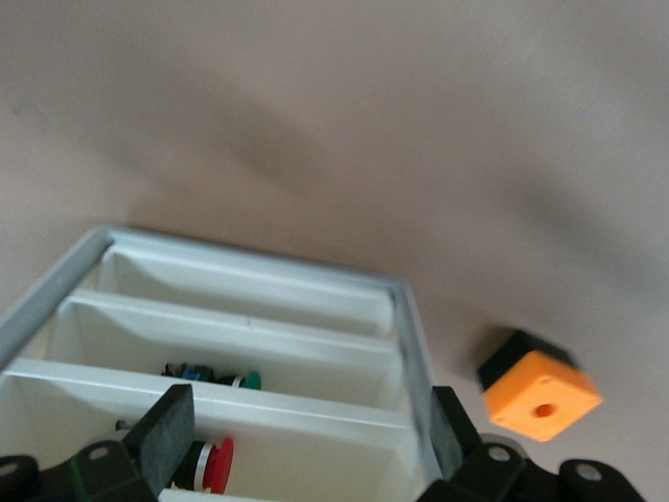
The distance from the camera to point <301, 201> is 13.7 inches.
Between point <212, 434> and point <389, 403>, the distance is 5.2 inches.
The segment joining point <250, 290> and point <3, 250> has a length of 9.5 inches.
Checking point <3, 250> against point <212, 434>, the one with less depth is point <212, 434>.
Looking through the camera, point <389, 403> is about 12.5 inches away.
Behind point <68, 316>, at a greater camera distance, sits point <313, 196>, by 2.3 inches.
By my estimate, point <250, 290> is 14.6 inches from the camera.
The actual distance between point <313, 196> and point <68, 316> is close to 8.0 inches.
